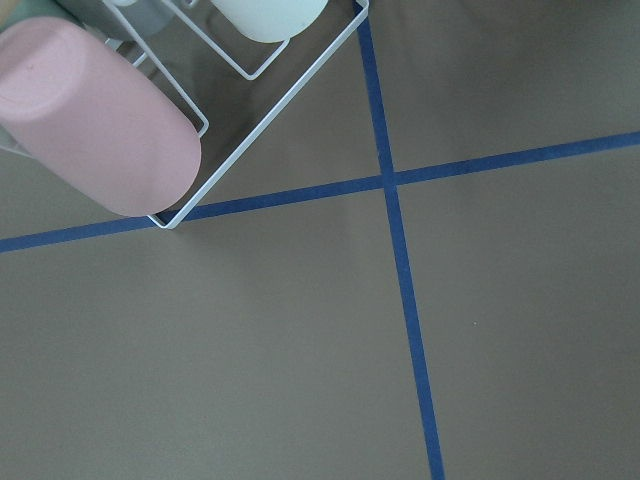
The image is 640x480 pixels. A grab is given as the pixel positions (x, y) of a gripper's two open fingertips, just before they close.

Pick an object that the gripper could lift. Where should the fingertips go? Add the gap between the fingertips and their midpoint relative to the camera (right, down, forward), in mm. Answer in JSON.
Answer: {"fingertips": [[187, 30], [253, 74]], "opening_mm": 61, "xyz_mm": [-75, -143, 349]}

